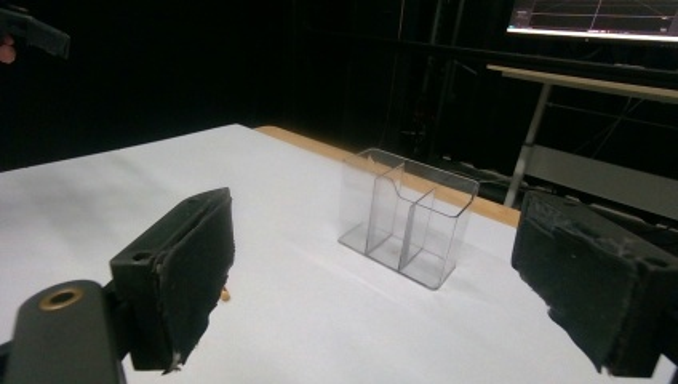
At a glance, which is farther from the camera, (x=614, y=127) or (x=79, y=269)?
(x=614, y=127)

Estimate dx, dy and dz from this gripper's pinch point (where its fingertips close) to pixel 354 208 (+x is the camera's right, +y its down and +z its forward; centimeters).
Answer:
(0.8, 1.2, 26.3)

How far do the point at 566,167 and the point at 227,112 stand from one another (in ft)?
5.04

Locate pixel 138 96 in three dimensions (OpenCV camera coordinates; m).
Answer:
(-0.648, -0.307, 1.120)

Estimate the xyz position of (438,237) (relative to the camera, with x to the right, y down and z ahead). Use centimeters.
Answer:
(9.3, 4.3, 32.1)

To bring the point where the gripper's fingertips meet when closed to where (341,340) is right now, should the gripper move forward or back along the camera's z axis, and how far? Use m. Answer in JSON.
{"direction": "forward", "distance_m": 0.173}

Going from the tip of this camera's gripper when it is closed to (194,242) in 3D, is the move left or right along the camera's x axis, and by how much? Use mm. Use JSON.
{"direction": "left", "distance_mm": 39}

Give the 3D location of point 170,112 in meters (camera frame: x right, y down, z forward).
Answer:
(-0.603, -0.283, 1.244)

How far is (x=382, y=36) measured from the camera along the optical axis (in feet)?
4.94

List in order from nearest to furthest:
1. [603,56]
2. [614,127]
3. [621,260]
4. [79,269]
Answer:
1. [621,260]
2. [79,269]
3. [603,56]
4. [614,127]

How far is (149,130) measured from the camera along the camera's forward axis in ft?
3.92

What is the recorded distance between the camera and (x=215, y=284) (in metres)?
0.08

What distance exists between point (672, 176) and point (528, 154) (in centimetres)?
63.4

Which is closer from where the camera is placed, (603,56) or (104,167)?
(104,167)

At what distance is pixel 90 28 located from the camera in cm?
94.1

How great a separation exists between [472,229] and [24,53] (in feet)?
3.58

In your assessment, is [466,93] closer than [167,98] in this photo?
No

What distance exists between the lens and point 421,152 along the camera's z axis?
6.763ft

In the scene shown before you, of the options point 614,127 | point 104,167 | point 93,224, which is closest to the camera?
point 93,224

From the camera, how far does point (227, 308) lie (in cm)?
30.6

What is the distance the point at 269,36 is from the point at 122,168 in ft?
3.90

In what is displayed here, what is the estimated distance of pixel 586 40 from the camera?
134.8 centimetres

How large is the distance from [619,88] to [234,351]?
125.3 cm

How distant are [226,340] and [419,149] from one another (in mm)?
1893

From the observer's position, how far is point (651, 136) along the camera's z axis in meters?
1.55

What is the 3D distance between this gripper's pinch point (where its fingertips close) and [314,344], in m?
0.21

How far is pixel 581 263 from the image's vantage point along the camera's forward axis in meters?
0.07
